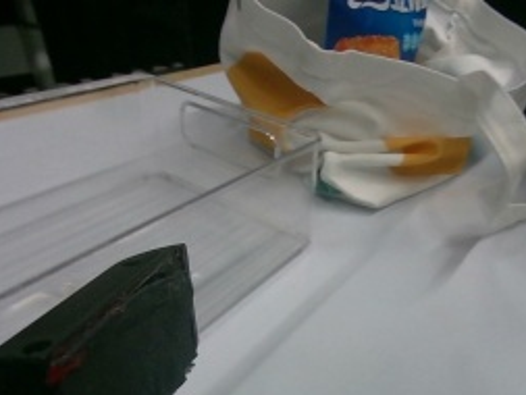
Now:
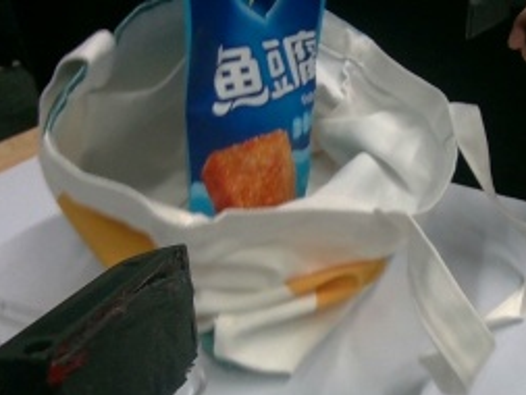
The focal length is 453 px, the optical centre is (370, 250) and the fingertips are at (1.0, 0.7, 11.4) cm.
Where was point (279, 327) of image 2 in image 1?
[372, 173]
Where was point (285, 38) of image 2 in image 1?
out of view
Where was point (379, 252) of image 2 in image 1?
[458, 131]
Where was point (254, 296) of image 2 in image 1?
[356, 142]
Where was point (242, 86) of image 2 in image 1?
out of view
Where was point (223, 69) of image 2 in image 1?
out of view
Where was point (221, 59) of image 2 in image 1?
out of view
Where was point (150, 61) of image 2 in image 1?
out of view
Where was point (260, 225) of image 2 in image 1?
[372, 74]
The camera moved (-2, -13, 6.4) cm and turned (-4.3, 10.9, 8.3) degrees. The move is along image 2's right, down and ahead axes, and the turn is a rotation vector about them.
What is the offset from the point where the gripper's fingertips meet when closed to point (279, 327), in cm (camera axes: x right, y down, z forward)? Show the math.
In image 1: (372, 173)
Lens distortion: small
With the camera's turn undone = (372, 173) rotated by (4.3, -10.9, -8.3) degrees = (270, 143)
Disparity in y = 143 - 327 = -184 px
Pixels from centre = 143 - 250 = -107 px
Depth = (focal length * move down - pixels from centre * move ahead) / disparity = (453 * (-13) - (-107) * 6.4) / (-184) = (-5889 - (-684.8)) / (-184) = -5204.2 / (-184) = 28.3 cm
Right of the camera = (x - centre x) * depth / focal length = (279 - 370) * 28.3 / 453 = -5.7 cm
Down from the camera = (y - centre y) * depth / focal length = (327 - 250) * 28.3 / 453 = 4.8 cm
From the fingertips = (right, down, depth) - fingertips = (-5.7, 4.8, 28.3) - (1.0, 0.7, 11.4) = (-6.7, 4.1, 16.9) cm
Is that point where the fingertips would close? no
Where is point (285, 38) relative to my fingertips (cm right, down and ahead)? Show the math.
In image 1: out of view, so can't triangulate
Estimated depth ≈ 30.6 cm
Right of the camera = (x - centre x) * depth / focal length = (285 - 370) * 30.6 / 453 = -5.7 cm
Down from the camera = (y - centre y) * depth / focal length = (38 - 250) * 30.6 / 453 = -14.3 cm
From the fingertips = (right, down, depth) - fingertips = (-5.7, -14.3, 30.6) - (1.0, 0.7, 11.4) = (-6.7, -15.0, 19.2) cm
Is that point where the fingertips would close? no
